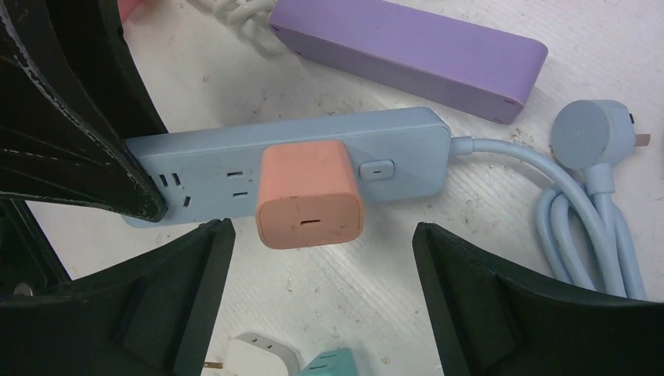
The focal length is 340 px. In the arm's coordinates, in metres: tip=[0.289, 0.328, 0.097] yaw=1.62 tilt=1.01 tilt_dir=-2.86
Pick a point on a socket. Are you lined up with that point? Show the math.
Socket: at (201, 164)
Going straight down, the gripper lands at: (322, 229)
Gap right in the picture ~ -0.059 m
Gap up in the picture ~ 0.031 m
Picture right, in the arm's axes = (cos(yaw), sin(yaw)) = (cos(1.62), sin(1.62)) = (-0.049, 0.999)
Picture up, in the arm's axes = (-sin(yaw), cos(yaw)) = (-0.999, -0.049)
Move = gap right * picture right + gap up * picture up = -0.059 * (-0.049, 0.999) + 0.031 * (-0.999, -0.049) = (-0.028, -0.060) m
Target = tip + move = (0.289, 0.328) + (-0.028, -0.060) = (0.261, 0.268) m
Distance to move = sqrt((-0.028)**2 + (-0.060)**2) = 0.066 m
Lined up (within 0.02 m)? 0.066 >= 0.02, so no
